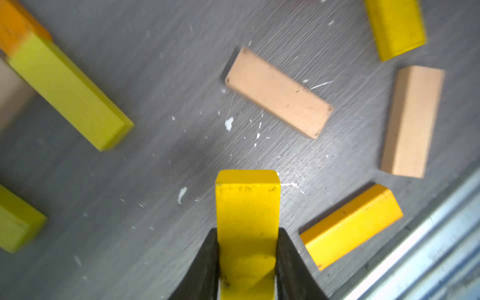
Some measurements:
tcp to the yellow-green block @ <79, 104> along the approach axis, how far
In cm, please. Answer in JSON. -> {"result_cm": 6.5}
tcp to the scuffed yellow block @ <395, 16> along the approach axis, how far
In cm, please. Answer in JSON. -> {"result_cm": 10.7}
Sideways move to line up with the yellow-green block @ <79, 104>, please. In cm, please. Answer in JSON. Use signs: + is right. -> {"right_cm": -12.7}
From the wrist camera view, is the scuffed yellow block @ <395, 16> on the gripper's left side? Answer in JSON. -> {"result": false}
